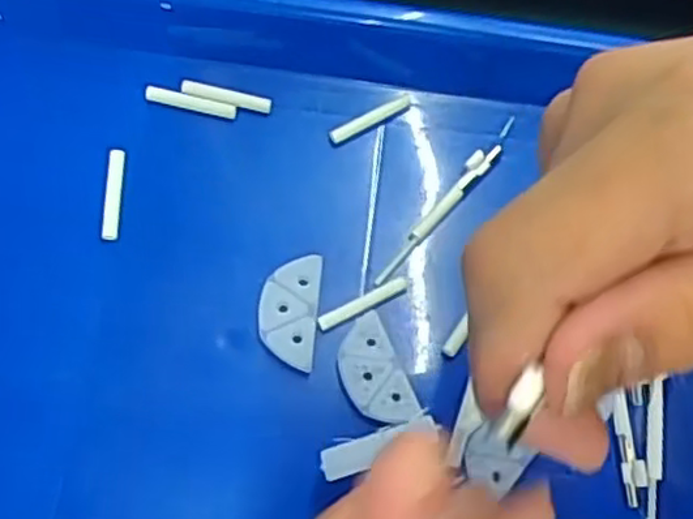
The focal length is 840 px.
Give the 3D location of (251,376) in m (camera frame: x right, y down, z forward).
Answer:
(-0.032, 0.040, 0.284)

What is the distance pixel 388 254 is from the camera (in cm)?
29.7

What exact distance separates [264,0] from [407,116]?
0.220ft

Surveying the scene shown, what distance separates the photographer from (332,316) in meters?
0.29

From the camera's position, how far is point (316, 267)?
11.42 inches

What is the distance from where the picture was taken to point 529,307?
0.14m

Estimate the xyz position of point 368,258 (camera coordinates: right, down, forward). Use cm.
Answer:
(0.8, 0.0, 29.6)

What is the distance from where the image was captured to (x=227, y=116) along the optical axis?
313mm

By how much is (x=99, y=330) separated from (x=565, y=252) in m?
0.19

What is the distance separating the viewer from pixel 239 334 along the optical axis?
0.29m

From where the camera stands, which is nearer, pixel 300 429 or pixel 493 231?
pixel 493 231

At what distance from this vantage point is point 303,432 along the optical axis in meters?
0.28

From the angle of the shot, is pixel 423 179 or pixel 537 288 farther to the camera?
pixel 423 179

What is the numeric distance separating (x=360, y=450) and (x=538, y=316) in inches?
5.15

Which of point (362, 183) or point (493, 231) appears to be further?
point (362, 183)

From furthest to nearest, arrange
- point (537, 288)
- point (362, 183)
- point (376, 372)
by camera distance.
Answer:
point (362, 183)
point (376, 372)
point (537, 288)

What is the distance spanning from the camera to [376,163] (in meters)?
0.31

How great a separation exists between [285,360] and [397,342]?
38mm

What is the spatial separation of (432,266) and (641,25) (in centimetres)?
13.7

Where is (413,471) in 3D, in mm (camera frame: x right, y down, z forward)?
(10, 31, 121)

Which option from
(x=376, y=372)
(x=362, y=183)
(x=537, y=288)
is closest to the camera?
(x=537, y=288)

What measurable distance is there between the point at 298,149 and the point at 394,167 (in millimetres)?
37

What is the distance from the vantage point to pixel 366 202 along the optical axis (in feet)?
1.00
